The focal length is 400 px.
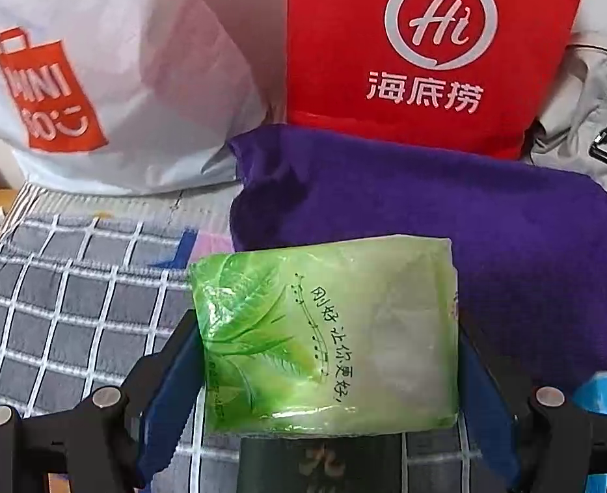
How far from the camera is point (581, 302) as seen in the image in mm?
278

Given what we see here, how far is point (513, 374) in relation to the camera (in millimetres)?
83

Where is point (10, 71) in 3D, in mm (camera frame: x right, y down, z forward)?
(-205, -114, 200)

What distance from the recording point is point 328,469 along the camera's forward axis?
166 mm

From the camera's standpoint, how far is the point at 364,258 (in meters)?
0.107

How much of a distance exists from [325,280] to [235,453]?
0.172m

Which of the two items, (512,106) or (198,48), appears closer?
(198,48)

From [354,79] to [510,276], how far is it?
20.4cm

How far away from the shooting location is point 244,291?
4.09 inches

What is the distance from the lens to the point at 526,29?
0.235 metres

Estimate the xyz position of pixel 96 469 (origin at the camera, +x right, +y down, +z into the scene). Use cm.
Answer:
(-3.8, 4.1, 5.8)

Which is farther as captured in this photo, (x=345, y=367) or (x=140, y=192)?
(x=140, y=192)

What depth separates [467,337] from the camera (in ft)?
0.329

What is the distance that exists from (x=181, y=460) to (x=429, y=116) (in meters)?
0.320

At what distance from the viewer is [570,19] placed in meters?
0.219

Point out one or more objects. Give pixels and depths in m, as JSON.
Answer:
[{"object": "purple plush cloth", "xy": [497, 217], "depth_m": 0.330}, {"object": "soft green plastic tissue pack", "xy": [326, 335], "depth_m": 0.101}]

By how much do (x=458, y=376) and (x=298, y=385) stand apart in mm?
45

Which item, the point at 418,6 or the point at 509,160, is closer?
the point at 418,6
